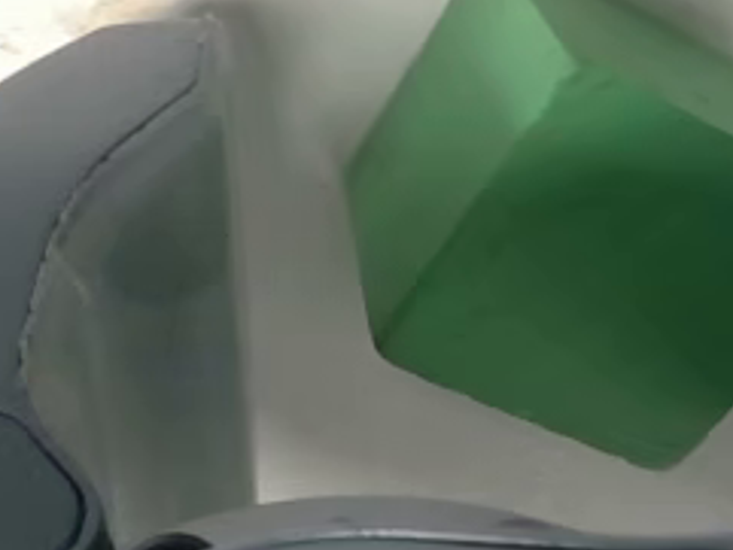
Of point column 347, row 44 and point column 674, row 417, point column 674, row 417 is higher.
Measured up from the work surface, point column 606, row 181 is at 1.6 inches.
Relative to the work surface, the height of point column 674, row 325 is 1.6 inches.
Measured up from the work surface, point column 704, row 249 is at 1.6 inches.
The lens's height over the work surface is 5.7 inches.
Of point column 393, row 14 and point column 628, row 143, point column 393, row 14 is lower.
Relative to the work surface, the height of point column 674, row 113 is 1.6 inches.
